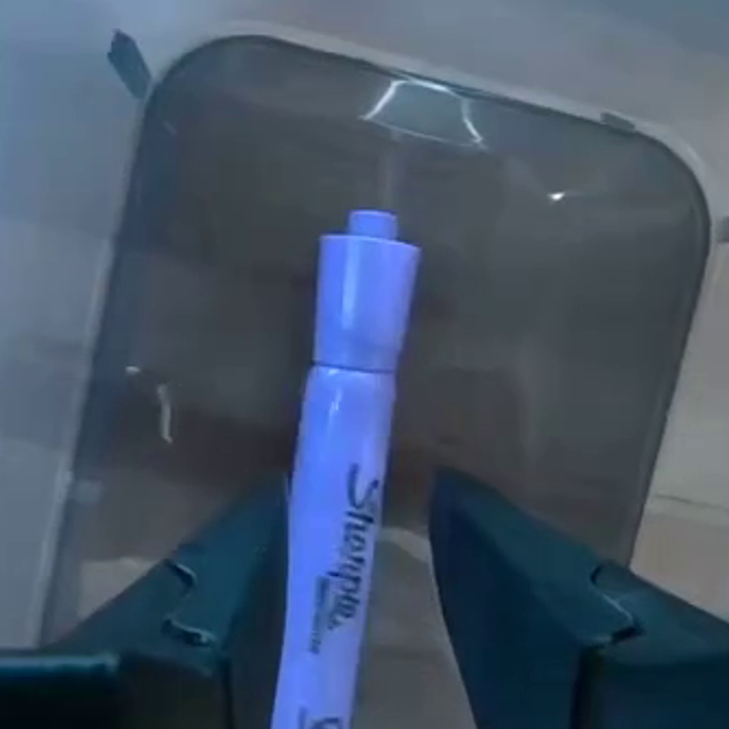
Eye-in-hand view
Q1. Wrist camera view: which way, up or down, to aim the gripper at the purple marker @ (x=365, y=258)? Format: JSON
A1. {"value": "up"}

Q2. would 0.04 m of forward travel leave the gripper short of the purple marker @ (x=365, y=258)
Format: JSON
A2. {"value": false}

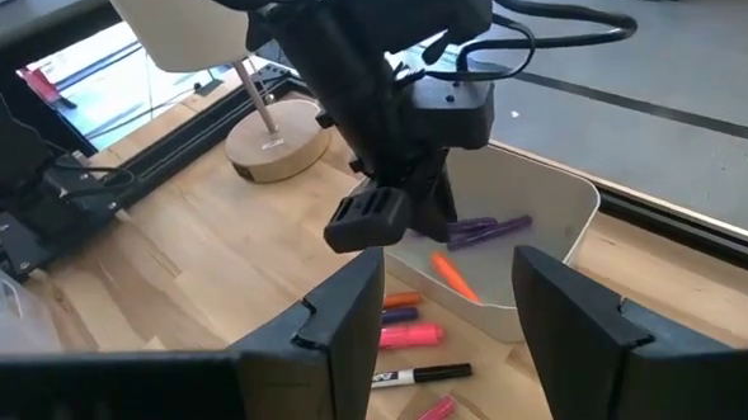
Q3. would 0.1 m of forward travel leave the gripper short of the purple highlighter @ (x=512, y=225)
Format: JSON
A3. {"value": true}

